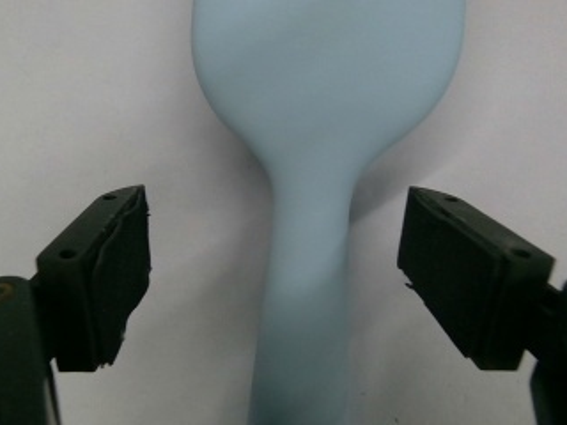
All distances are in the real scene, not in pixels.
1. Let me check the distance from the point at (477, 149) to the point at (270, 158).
7 cm.
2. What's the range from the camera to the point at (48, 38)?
14 cm.
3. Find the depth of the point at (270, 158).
10 cm.
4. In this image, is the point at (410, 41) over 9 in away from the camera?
No.
